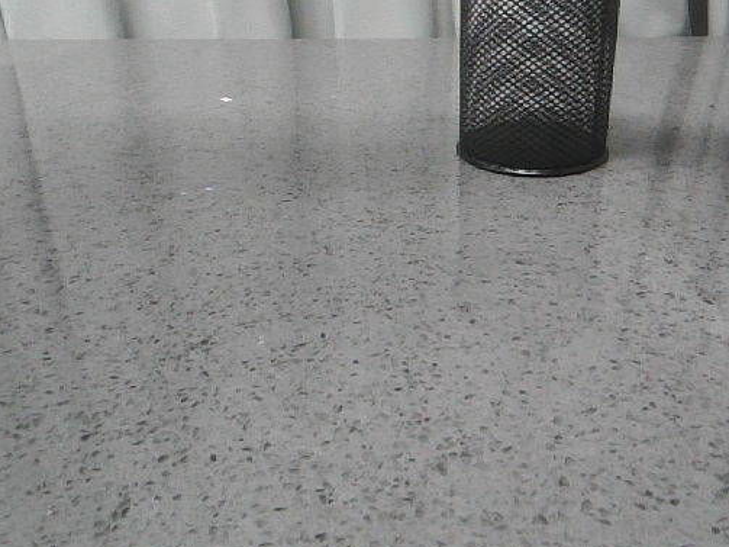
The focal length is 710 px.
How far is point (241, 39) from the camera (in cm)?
67.4
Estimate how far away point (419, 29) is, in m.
0.680
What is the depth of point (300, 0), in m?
0.708
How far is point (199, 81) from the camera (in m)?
0.734
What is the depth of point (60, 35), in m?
0.670
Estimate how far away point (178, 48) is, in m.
0.713
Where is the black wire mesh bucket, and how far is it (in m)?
(538, 41), 0.332 m
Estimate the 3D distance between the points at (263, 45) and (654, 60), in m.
0.388
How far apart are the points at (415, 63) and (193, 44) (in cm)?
22.4
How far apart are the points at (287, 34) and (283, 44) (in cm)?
1.0
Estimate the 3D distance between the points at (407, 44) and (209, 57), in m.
0.205
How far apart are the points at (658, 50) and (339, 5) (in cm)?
32.0
